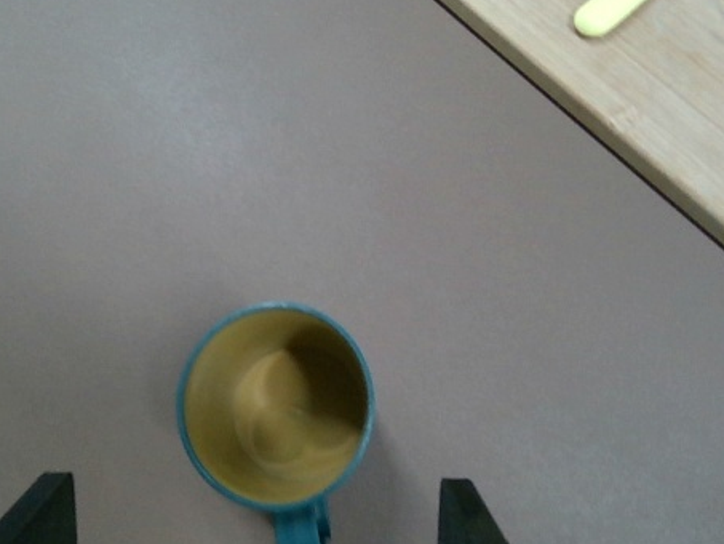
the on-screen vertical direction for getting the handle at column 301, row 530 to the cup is up
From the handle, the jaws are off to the left as seen in the photo.
